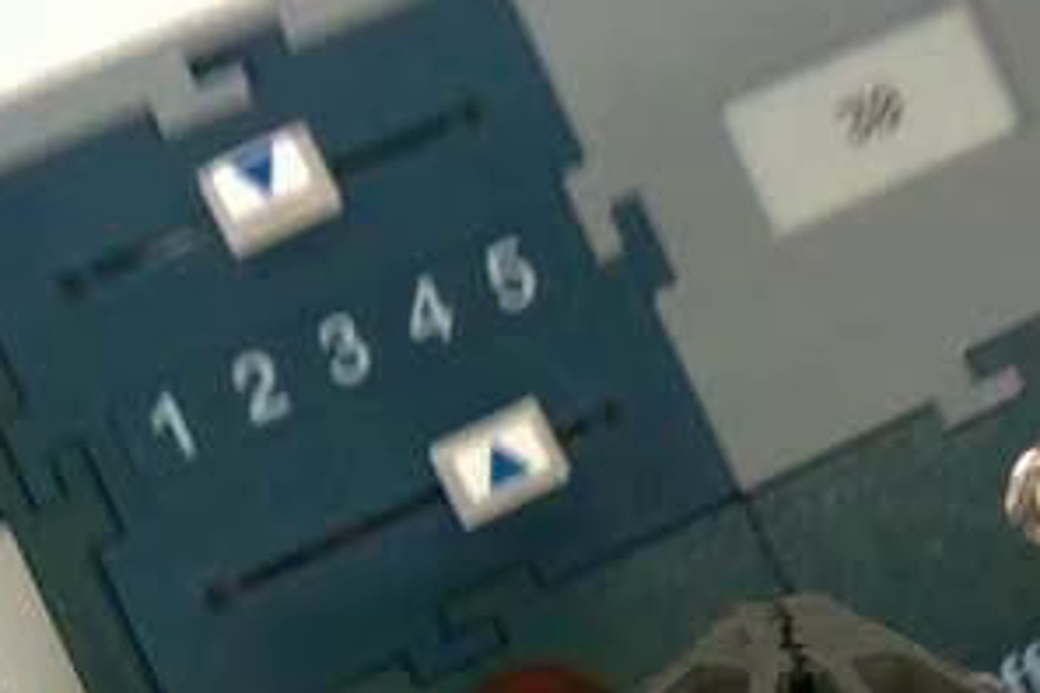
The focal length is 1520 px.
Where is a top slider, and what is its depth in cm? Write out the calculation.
Position in the image: (271, 190)
Edges: (216, 217), (323, 163)
Size in the image = √((323 − 216)² + (217 − 163)²) = 120 px
Physical size ≈ 1.8 cm
Depth = focal length × physical size / size in the image = 1520 × 1.8 / 120 = 22.8 cm
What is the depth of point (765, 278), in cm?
26.2
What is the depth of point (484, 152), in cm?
25.7
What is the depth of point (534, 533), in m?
0.253
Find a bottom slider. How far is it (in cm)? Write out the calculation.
Position in the image: (505, 467)
Edges: (443, 492), (556, 436)
Size in the image = √((556 − 443)² + (492 − 436)²) = 126 px
Physical size ≈ 2.0 cm
Depth = focal length × physical size / size in the image = 1520 × 2.0 / 126 = 24.1 cm
